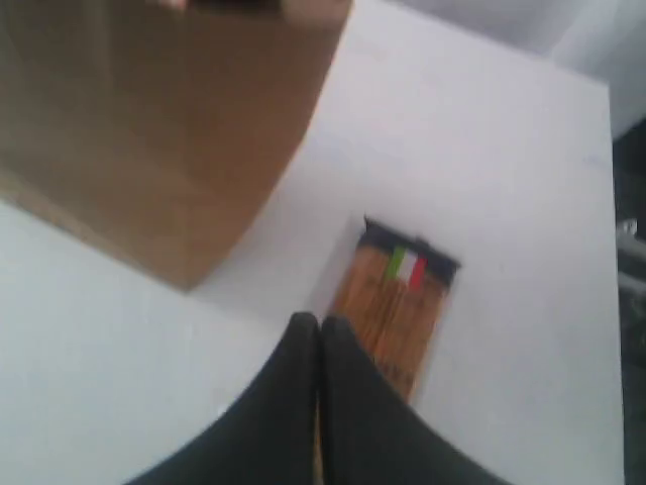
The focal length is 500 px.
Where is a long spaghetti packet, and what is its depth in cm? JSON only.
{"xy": [394, 290], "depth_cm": 39.8}
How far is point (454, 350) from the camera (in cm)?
41.4
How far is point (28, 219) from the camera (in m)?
0.387
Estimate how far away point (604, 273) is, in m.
0.491
